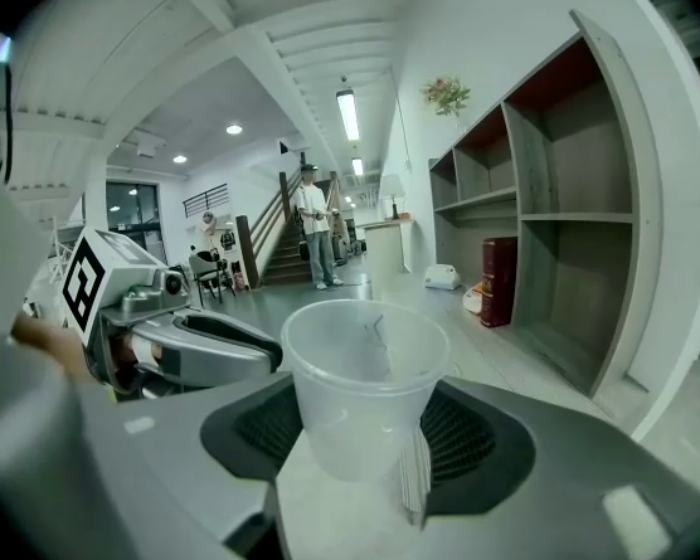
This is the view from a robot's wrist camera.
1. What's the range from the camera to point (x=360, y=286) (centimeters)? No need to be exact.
255
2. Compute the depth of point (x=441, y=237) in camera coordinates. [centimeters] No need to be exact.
93
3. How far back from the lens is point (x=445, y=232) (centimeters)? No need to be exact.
92
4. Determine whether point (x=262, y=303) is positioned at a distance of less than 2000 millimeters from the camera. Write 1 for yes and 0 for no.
0
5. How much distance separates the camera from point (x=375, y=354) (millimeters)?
101
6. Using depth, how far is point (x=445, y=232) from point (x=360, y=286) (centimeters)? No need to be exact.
170
